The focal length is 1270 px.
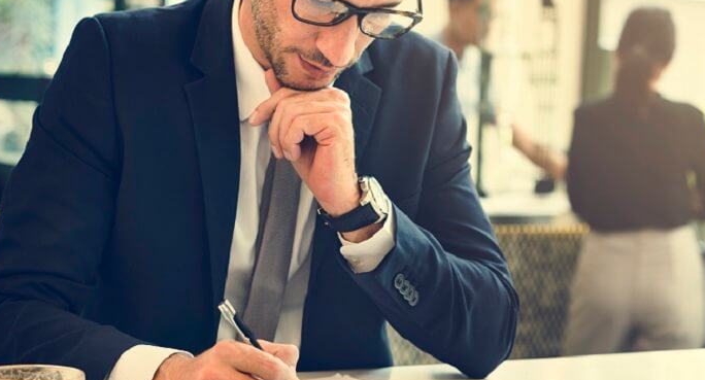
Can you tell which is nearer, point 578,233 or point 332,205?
point 332,205

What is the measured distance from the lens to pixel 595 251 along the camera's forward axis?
4046 millimetres

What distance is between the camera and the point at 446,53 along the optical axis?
6.74 feet

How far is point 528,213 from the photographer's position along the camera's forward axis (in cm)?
492

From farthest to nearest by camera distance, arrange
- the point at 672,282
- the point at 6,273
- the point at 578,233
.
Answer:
the point at 578,233 > the point at 672,282 > the point at 6,273

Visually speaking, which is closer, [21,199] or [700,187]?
[21,199]

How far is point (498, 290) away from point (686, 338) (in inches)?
92.6

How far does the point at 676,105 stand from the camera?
13.1 ft

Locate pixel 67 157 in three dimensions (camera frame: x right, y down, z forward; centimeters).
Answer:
(-39, -4, 174)

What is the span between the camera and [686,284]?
4.00m

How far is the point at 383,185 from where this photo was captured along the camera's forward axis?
1.92 metres

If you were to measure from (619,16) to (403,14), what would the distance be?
392 centimetres

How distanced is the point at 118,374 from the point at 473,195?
0.75 meters

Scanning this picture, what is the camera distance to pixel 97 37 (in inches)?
72.0

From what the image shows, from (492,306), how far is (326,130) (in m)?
0.38

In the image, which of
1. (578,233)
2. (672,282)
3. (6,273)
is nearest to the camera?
(6,273)

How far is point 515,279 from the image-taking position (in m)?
4.74

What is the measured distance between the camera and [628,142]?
396 cm

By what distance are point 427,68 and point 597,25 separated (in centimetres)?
356

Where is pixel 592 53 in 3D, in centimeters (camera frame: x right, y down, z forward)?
(102, -59, 541)

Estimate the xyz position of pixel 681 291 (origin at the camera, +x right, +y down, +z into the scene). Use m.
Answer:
(1.04, 0.32, 3.97)

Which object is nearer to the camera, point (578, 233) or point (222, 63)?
point (222, 63)

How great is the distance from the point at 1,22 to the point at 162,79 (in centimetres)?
307
